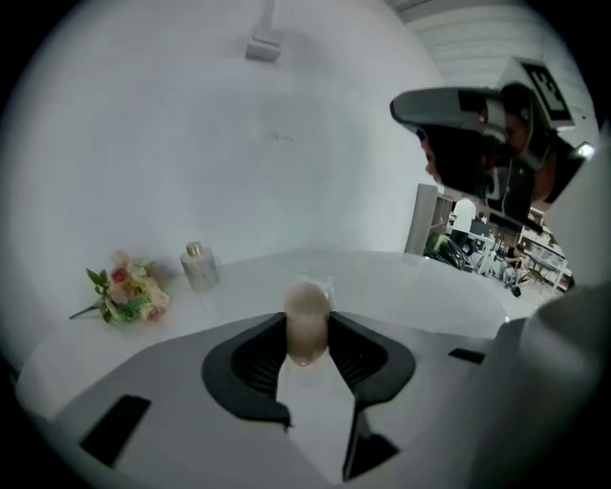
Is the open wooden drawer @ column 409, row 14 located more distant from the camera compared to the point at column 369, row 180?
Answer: This photo doesn't show any open wooden drawer.
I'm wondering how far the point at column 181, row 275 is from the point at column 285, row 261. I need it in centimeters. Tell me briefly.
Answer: 27.2 centimeters or so.
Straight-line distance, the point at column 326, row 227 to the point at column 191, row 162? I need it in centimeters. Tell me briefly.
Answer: Best guess: 41.2 centimeters.
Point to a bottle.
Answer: column 199, row 266
